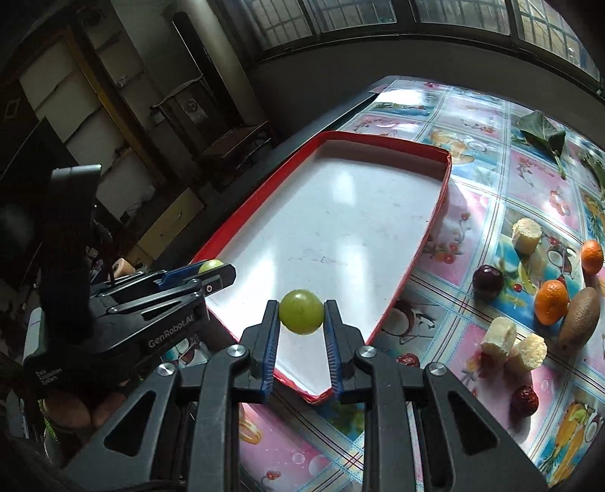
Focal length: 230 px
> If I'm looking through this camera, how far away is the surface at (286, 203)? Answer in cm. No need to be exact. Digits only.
29
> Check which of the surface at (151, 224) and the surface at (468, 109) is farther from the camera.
surface at (151, 224)
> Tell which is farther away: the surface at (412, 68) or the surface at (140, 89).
surface at (140, 89)
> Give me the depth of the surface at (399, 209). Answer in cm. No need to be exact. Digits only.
22
